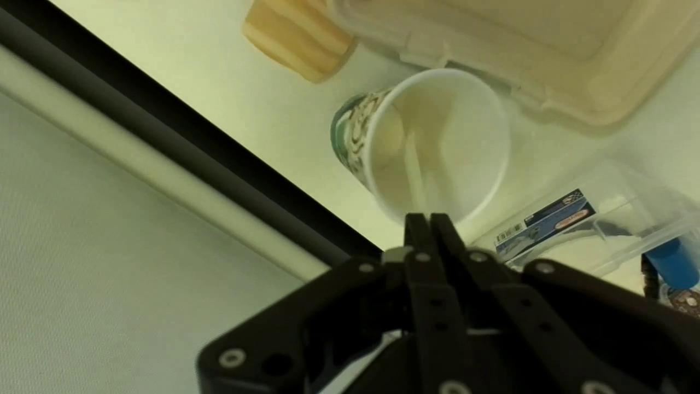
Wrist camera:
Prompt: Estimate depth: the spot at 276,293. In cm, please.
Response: Maybe 38.1 cm.

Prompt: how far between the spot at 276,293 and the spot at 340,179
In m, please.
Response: 0.126 m or so.

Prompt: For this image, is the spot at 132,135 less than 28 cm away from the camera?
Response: No.

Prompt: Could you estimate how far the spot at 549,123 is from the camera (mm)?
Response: That's 326 mm.

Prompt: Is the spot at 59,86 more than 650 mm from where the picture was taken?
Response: No.

